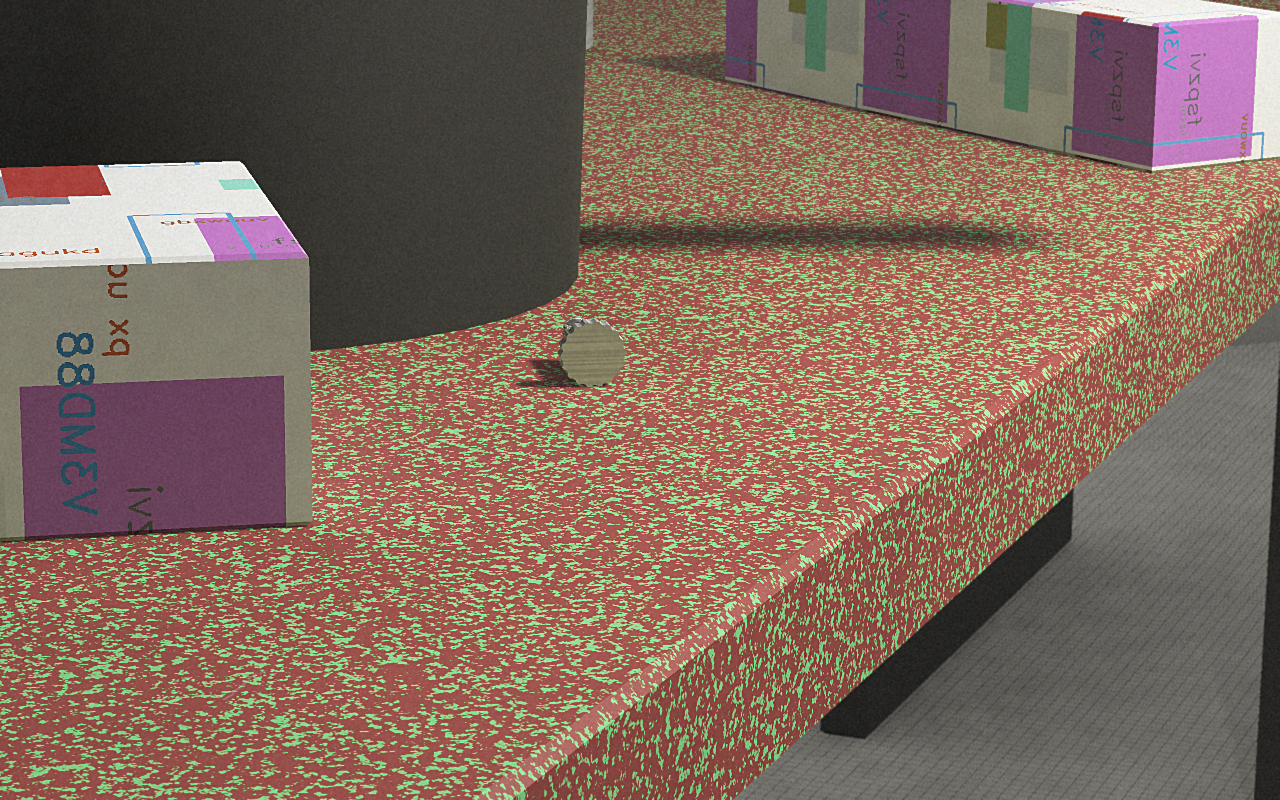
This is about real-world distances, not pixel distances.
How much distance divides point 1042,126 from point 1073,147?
1.3cm

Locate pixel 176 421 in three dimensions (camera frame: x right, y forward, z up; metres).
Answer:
(-0.069, 0.487, -0.003)

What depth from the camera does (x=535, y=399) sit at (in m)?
0.58

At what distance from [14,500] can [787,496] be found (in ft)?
0.39

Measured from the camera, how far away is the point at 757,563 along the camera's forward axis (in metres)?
0.48

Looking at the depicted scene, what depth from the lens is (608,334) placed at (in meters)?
0.58

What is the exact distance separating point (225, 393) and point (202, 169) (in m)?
0.08

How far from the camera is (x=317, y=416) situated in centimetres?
56.3

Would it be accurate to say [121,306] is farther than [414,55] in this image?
No

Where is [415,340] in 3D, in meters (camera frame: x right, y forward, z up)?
(-0.043, 0.622, 0.011)

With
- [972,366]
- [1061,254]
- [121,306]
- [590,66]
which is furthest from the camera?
[590,66]

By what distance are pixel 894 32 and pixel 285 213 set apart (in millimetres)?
328

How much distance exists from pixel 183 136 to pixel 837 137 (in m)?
0.30

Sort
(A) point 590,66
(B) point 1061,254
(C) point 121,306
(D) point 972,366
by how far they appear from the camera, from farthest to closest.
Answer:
1. (A) point 590,66
2. (B) point 1061,254
3. (D) point 972,366
4. (C) point 121,306

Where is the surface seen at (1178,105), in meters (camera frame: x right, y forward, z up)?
(0.135, 0.815, 0.074)

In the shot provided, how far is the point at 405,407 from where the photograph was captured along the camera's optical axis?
570 mm

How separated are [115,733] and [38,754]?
0.01m

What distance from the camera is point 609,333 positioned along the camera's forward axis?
58.4 cm

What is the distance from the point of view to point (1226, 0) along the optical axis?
1183 millimetres

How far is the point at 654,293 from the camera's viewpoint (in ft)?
2.19

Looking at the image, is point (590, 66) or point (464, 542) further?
point (590, 66)

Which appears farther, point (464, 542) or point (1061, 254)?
point (1061, 254)

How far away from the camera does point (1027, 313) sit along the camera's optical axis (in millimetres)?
652
